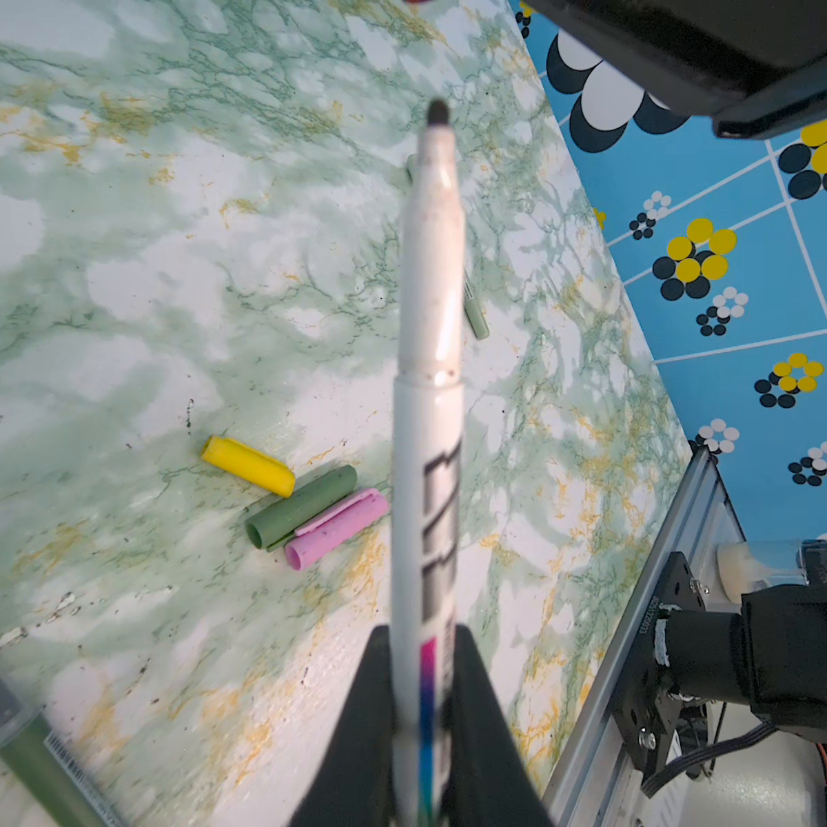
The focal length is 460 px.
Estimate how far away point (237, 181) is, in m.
0.246
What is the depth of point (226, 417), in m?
0.211
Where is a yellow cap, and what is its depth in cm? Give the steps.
Location: (249, 466)
Edge pixels: (206, 444), (294, 485)
Span in the image = sqrt((294 - 206)^2 + (485 - 444)^2) = 97 px
Real span ≈ 4.1 cm
Depth = focal length * real span / span in the image = 460 * 4.1 / 97 = 19.4 cm
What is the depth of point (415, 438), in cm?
6.0
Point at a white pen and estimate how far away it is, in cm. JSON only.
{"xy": [429, 322], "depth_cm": 5.8}
